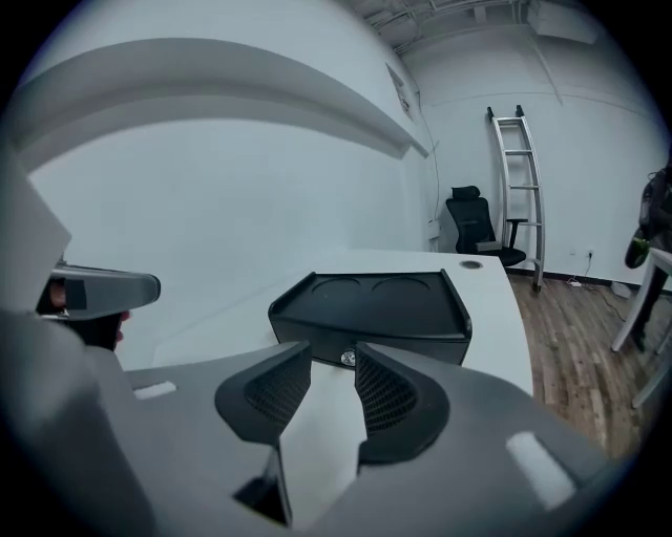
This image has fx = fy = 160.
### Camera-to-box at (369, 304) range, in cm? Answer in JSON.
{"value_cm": 20.0}

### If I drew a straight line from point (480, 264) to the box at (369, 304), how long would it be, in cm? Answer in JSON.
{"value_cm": 41.3}

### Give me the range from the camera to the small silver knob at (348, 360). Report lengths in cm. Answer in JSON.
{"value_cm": 17.0}

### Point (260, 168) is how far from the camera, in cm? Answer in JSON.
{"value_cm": 43.9}

